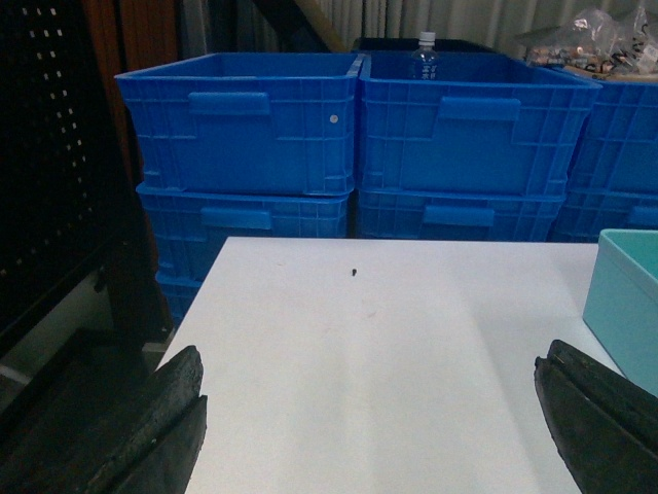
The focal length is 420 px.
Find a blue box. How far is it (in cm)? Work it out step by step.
Pixel: (227, 122)
Opposite edges: (133, 122), (352, 124)
Span in the image = √((352 - 133)² + (124 - 122)²) = 219 px
Actual span ≈ 29.8 cm
Distance = focal length · actual span / span in the image = 420 · 29.8 / 219 = 57.2 cm
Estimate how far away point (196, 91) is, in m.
0.521
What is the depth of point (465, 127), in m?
0.558
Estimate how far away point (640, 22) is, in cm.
73.8
